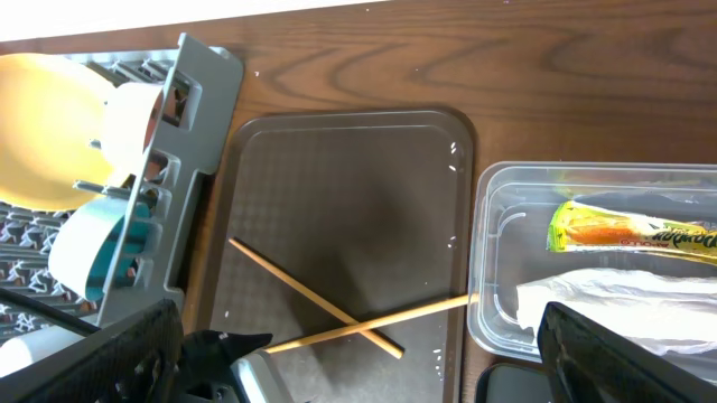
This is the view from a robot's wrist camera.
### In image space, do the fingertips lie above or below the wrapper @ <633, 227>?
below

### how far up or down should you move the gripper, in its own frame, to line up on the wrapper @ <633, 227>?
down by 6.8 centimetres

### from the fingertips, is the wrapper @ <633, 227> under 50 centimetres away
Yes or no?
yes

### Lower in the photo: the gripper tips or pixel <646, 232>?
the gripper tips

